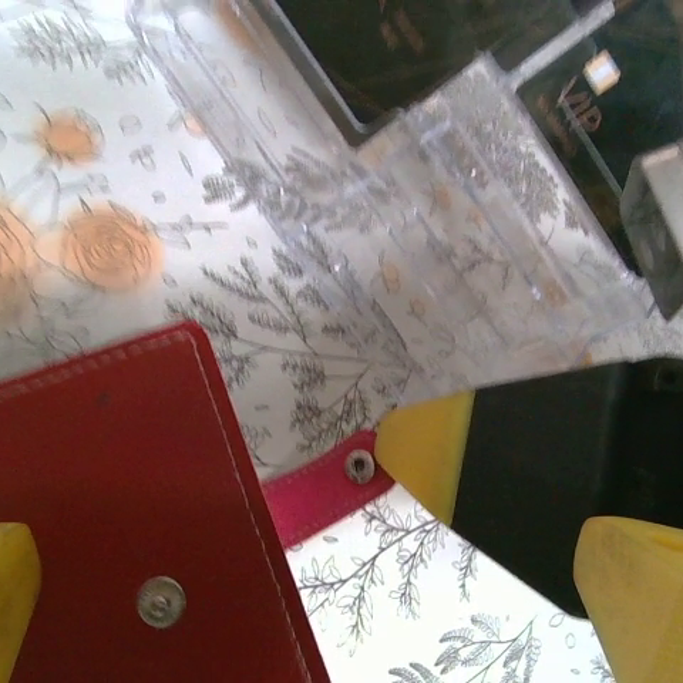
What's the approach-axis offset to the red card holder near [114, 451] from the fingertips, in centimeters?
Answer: ~1.9 centimeters
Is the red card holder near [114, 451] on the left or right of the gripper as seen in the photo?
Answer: left
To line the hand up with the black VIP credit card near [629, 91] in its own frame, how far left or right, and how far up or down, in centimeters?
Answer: 11.5 centimeters right / 6.7 centimeters up
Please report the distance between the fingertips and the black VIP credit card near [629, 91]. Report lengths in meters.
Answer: ~0.197 meters
